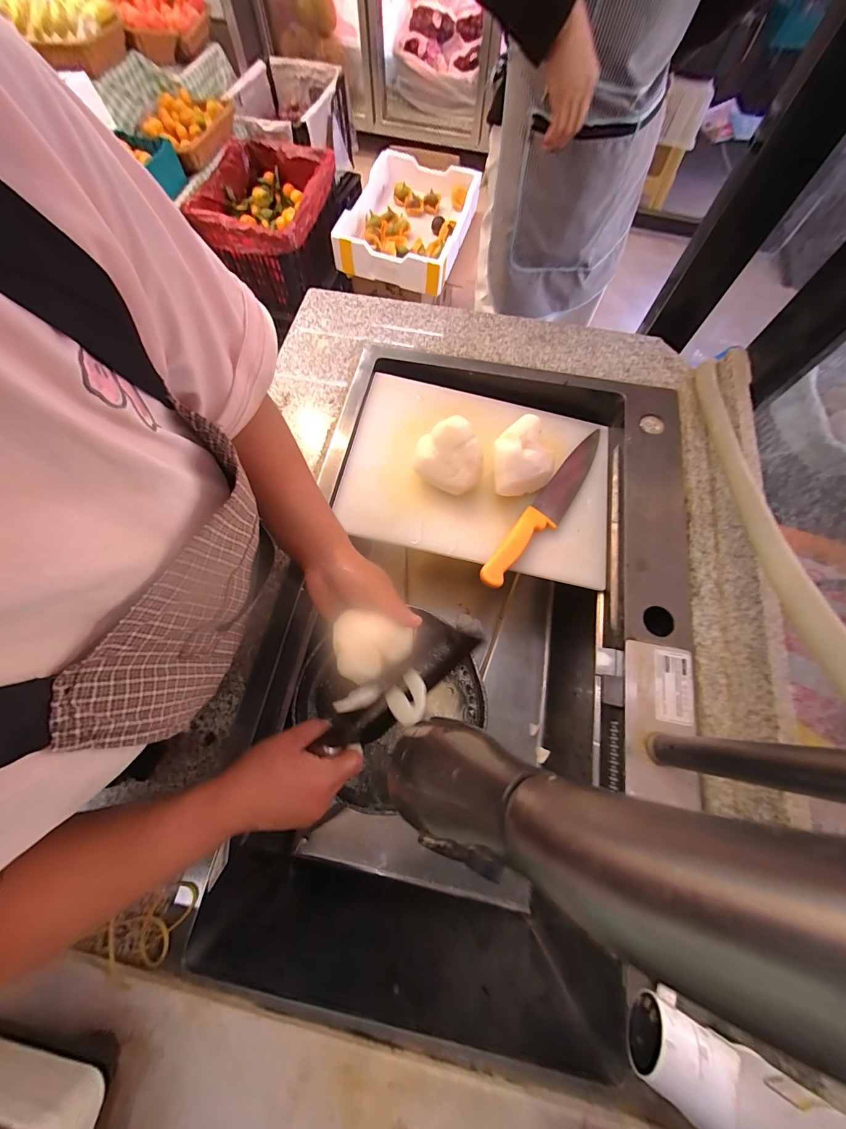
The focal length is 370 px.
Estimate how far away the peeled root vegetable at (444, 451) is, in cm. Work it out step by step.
Edges: (453, 415), (453, 496)
Physical size ≈ 10.5 cm
Size in the image = 496 - 415 = 81 px
Depth = focal length · physical size / size in the image = 370 · 10.5 / 81 = 48.0 cm
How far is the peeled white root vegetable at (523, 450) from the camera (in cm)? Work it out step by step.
Edges: (524, 414), (524, 495)
Physical size ≈ 10.8 cm
Size in the image = 495 - 414 = 81 px
Depth = focal length · physical size / size in the image = 370 · 10.8 / 81 = 49.3 cm
